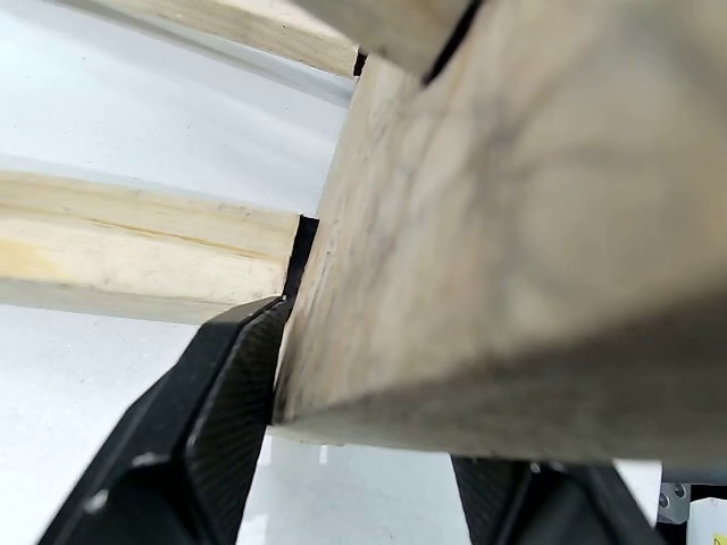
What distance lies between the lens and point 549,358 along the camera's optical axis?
0.031 m

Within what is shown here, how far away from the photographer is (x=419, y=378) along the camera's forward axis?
3.9cm

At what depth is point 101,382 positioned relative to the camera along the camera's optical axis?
113 mm

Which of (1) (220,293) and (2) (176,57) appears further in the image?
(2) (176,57)

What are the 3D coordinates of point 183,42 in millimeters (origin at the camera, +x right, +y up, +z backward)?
(-102, 141, -196)

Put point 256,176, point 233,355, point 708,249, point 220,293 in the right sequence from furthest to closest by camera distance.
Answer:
1. point 256,176
2. point 220,293
3. point 233,355
4. point 708,249

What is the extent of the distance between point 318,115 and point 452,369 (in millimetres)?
197

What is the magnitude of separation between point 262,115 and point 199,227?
11.8 cm

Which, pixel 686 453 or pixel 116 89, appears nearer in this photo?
pixel 686 453

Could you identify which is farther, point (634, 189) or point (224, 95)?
point (224, 95)

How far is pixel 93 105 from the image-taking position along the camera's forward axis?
0.546ft

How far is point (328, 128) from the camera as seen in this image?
193 millimetres

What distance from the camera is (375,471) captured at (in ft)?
0.415

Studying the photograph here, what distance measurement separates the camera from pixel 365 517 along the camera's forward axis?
120 mm

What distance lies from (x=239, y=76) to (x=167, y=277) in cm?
15.5

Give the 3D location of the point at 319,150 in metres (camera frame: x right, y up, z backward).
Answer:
(-0.023, 0.076, -0.186)

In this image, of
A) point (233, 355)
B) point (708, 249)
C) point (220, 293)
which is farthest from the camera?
point (220, 293)

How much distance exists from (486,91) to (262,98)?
187 mm

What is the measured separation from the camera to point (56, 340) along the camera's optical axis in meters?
0.114

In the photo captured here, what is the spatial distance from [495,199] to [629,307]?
0.63 inches

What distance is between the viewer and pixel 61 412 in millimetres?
108

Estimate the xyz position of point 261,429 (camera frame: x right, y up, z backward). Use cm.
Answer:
(-2.2, -3.0, -7.5)
